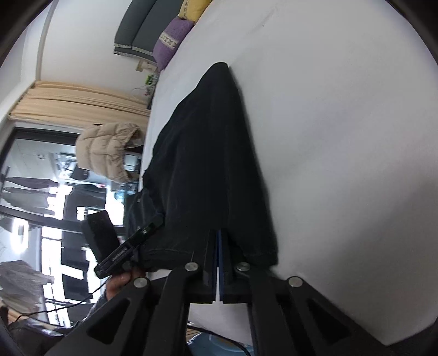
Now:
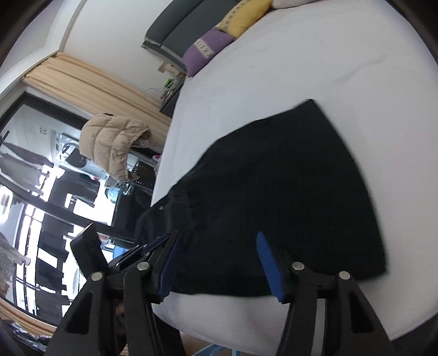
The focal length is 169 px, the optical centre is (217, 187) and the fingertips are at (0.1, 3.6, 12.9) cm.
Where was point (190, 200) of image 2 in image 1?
[148, 190]
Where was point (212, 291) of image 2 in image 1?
[173, 266]
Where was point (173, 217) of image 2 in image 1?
[145, 207]
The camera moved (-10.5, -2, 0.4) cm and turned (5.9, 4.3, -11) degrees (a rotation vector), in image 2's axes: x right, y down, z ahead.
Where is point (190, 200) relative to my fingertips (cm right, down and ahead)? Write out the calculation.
Same point in image 1: (148, 190)
Lens distortion: small
With the camera's turn undone = (148, 190) rotated by (-5.9, -4.3, 11) degrees = (132, 193)
Shift in x = 132 - 190 = -58 px
Pixels from centre = 132 - 217 = -85 px
Depth = (focal length * move right - pixels from centre * move ahead) / shift = (169 * (-10.5) - (-85) * 0.4) / (-58) = (-1774.5 - (-34)) / (-58) = -1740.5 / (-58) = 30.0 cm
Right of the camera = (x - centre x) * depth / focal length = (190 - 217) * 30.0 / 169 = -4.8 cm
Down from the camera = (y - centre y) * depth / focal length = (200 - 187) * 30.0 / 169 = 2.3 cm
Offset = (right, down, depth) - fingertips = (-4.8, 2.3, 30.0) - (0.1, 3.6, 12.9) = (-4.9, -1.3, 17.1) cm
Would the fingertips close on that exact spot? no
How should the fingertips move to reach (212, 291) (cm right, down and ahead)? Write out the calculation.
Same point in image 1: (173, 266)
Lens distortion: too large to triangulate
Estimated depth: about 19.3 cm
Right of the camera: about -0.7 cm
Down from the camera: about 13.8 cm
Offset = (right, down, depth) - fingertips = (-0.7, 13.8, 19.3) - (0.1, 3.6, 12.9) = (-0.8, 10.2, 6.4) cm
Would the fingertips close on that exact spot? no
